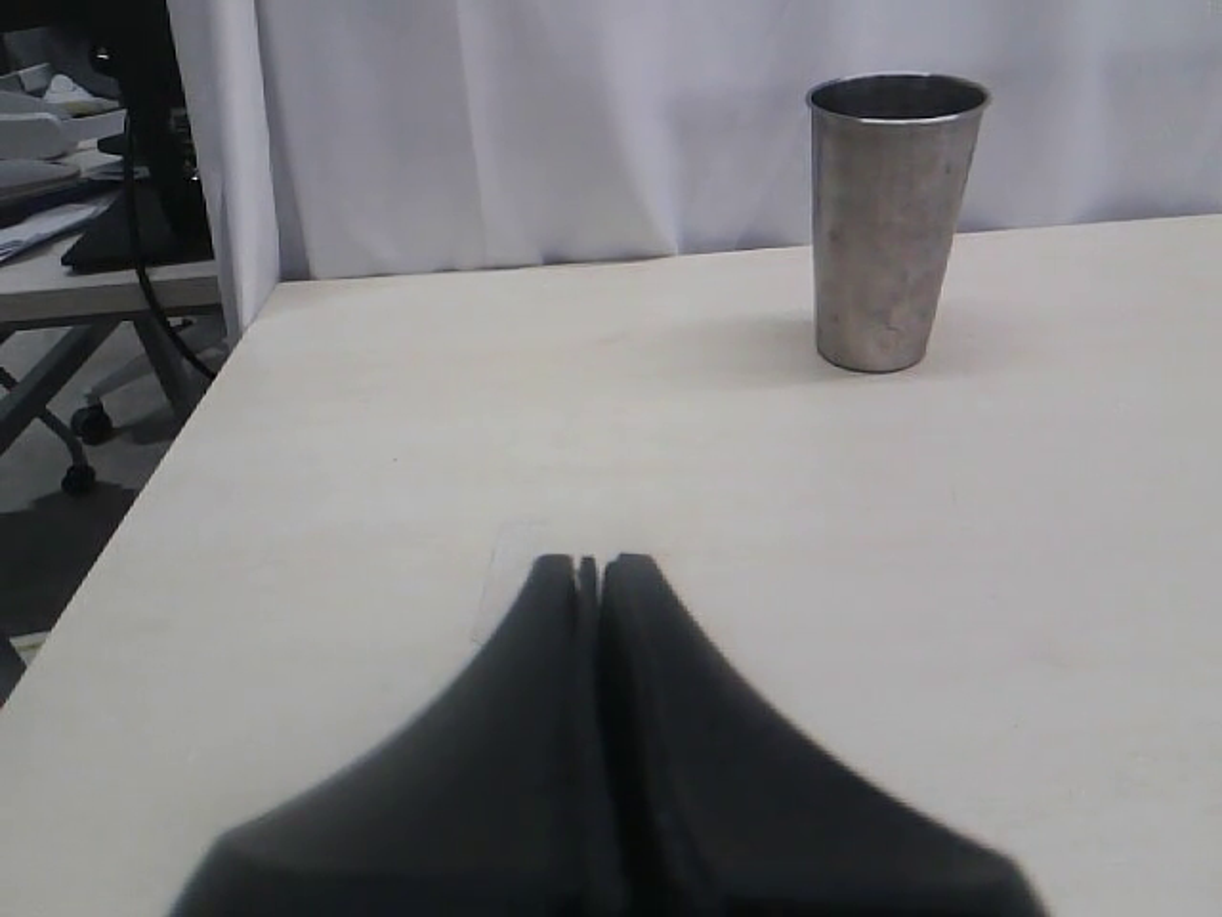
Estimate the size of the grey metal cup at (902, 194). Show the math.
True span ~ 15.8 cm
Endpoints: (898, 73), (908, 367)
Span in the image = sqrt((908 - 898)**2 + (367 - 73)**2) = 294 px
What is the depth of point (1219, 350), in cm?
52.1
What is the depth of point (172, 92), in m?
0.779
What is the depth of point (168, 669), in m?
0.379
